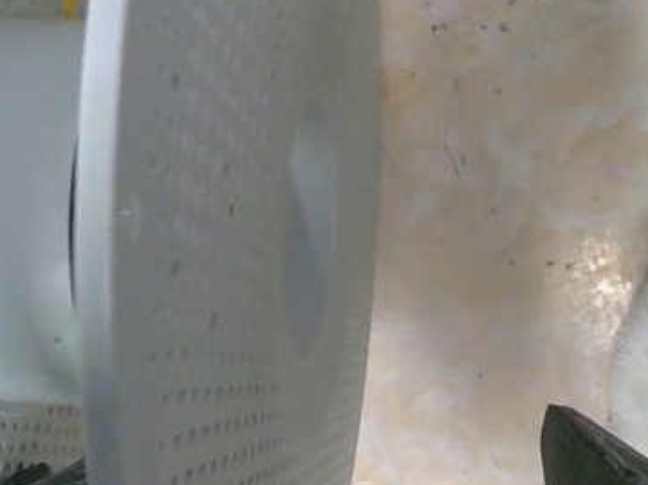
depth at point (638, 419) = 8.3 inches.
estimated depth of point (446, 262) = 10.4 inches.
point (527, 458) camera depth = 10.5 inches.
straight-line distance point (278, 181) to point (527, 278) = 6.0 inches.
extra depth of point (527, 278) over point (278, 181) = 5.2 inches.
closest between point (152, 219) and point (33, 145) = Point (152, 219).
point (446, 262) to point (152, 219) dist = 7.7 inches.
